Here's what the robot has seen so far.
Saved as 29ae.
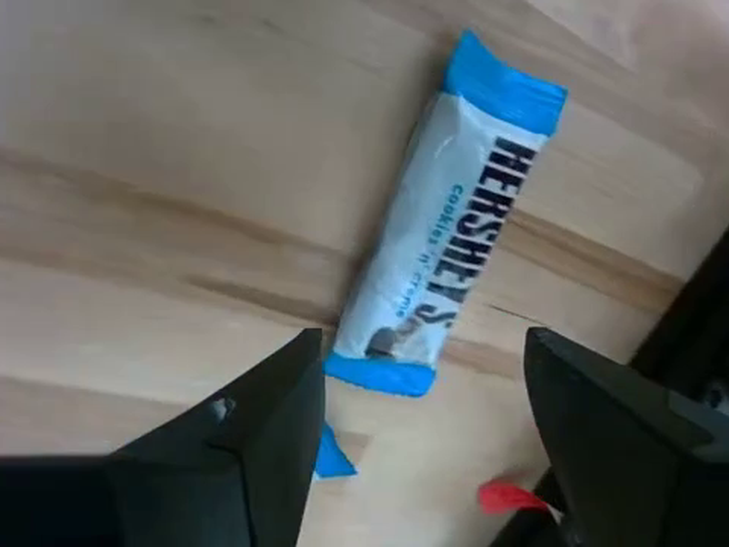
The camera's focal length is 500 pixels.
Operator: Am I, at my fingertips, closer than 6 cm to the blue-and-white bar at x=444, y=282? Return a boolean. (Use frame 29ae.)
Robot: true
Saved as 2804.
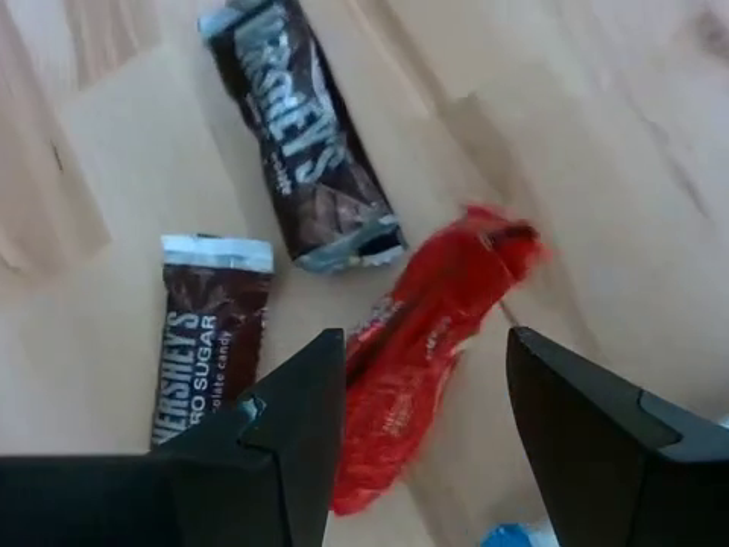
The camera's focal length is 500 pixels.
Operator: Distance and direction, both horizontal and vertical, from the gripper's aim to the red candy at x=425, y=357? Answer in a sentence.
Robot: The alignment correction needed for the red candy at x=425, y=357 in the gripper frame is 0.3 cm left and 0.2 cm down.
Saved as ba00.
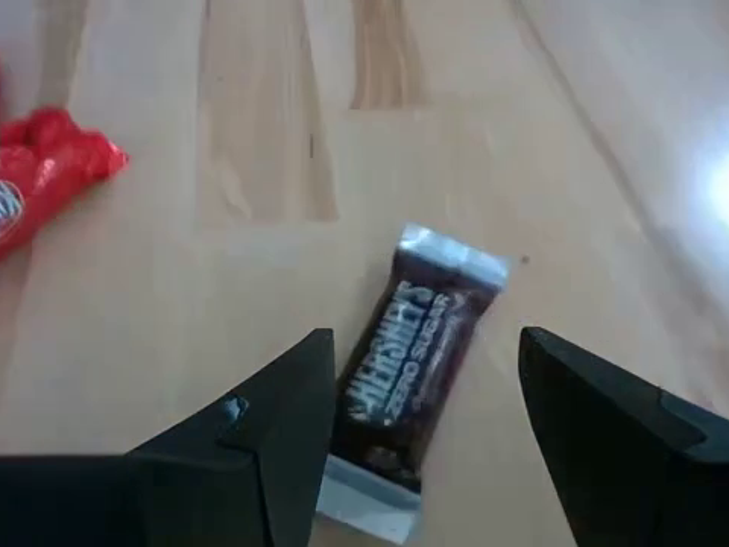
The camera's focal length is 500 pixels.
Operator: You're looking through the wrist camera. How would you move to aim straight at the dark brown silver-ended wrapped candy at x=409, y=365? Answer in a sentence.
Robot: Aiming the tool tip at the dark brown silver-ended wrapped candy at x=409, y=365 without moving forward requires 0.7 cm left and 0.7 cm down.
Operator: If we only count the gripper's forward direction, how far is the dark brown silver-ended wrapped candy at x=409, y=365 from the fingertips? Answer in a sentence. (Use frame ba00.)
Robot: The dark brown silver-ended wrapped candy at x=409, y=365 lies ahead of the gripper tips, along the gripper axis, by 0.8 cm.
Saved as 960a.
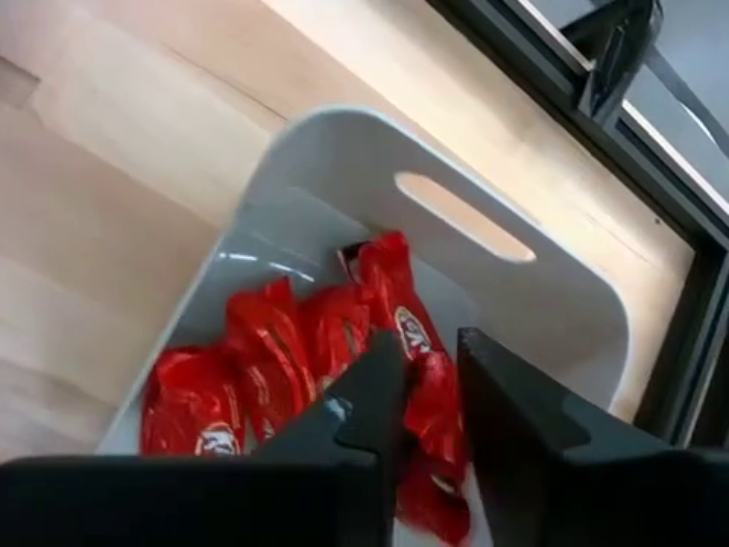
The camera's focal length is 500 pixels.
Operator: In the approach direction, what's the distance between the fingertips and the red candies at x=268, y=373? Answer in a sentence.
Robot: The remaining forward travel before the fingers are even with the red candies at x=268, y=373 is 5.6 cm.
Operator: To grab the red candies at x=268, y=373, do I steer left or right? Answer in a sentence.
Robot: The red candies at x=268, y=373 are positioned to the gripper's left.
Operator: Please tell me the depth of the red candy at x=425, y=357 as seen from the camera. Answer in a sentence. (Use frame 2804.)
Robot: The distance from the camera to the red candy at x=425, y=357 is 11.1 cm.
